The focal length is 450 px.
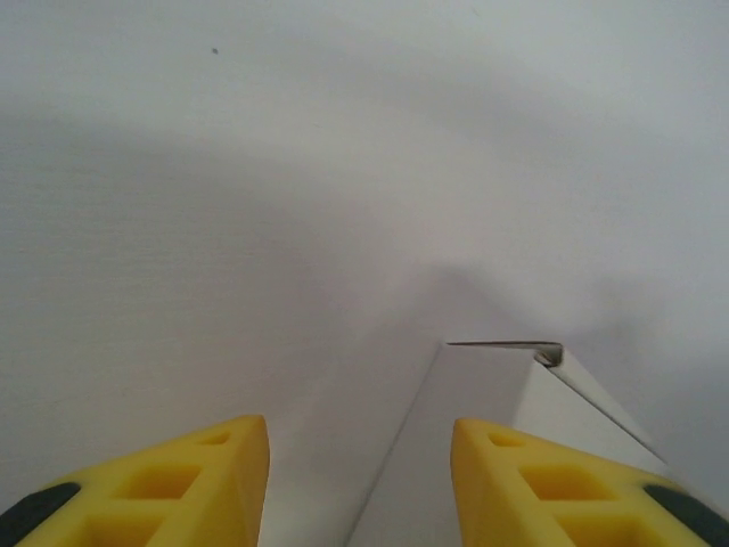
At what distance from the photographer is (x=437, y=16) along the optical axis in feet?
0.48

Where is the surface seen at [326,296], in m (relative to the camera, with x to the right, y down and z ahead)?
(-0.009, 0.006, 0.123)

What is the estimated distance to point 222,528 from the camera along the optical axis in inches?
2.58

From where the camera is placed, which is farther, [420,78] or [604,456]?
[420,78]

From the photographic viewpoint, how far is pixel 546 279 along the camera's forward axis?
0.18 metres

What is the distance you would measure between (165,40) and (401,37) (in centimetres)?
7.1

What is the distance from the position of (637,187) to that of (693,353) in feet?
0.35

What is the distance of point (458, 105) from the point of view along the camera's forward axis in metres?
0.15

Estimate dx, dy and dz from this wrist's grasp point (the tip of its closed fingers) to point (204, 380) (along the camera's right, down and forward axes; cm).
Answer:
(-3.8, -1.0, 1.1)

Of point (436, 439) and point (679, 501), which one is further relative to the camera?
point (436, 439)

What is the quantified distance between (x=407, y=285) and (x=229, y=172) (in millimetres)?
62

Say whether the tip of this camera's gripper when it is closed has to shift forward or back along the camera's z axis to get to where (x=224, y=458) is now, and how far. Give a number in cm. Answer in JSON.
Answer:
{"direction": "back", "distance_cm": 2.2}

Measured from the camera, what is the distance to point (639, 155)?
221mm

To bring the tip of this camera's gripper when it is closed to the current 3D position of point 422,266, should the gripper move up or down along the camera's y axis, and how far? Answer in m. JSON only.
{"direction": "up", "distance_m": 0.037}

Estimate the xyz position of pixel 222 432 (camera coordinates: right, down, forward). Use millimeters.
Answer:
(-25, 29, 82)

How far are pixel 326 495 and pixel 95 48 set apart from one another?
0.395ft

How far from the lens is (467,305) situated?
0.15 m

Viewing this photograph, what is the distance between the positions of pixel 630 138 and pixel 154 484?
241 millimetres

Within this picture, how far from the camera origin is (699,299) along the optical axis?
258 millimetres

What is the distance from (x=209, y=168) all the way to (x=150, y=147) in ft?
0.04

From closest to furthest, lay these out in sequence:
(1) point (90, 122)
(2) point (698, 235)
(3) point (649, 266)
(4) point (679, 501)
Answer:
1. (4) point (679, 501)
2. (1) point (90, 122)
3. (3) point (649, 266)
4. (2) point (698, 235)

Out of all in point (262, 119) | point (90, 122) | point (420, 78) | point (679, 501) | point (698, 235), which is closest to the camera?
point (679, 501)

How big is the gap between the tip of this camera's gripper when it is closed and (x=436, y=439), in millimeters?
36

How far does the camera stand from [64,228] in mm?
90

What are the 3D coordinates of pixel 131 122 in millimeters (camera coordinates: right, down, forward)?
(-50, -33, 97)

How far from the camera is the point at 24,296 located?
0.282ft

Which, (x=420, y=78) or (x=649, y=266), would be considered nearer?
(x=420, y=78)
